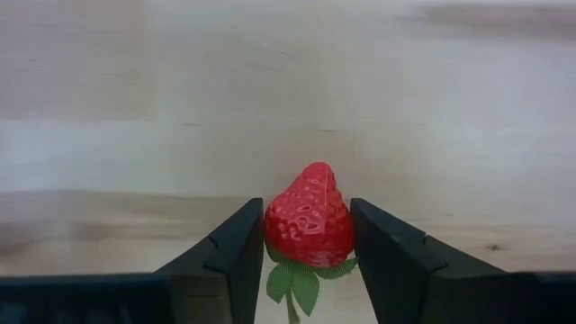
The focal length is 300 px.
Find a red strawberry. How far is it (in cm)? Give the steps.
Pixel: (309, 220)
Endpoints: (291, 184), (324, 266)
Apparent size = sqrt((324 - 291)^2 + (266 - 184)^2) = 88 px
Real size ≈ 3.1 cm
Depth = focal length * real size / apparent size = 300 * 3.1 / 88 = 10.6 cm
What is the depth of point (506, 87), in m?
0.113
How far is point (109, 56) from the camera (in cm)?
11.0
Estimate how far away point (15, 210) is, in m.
0.125
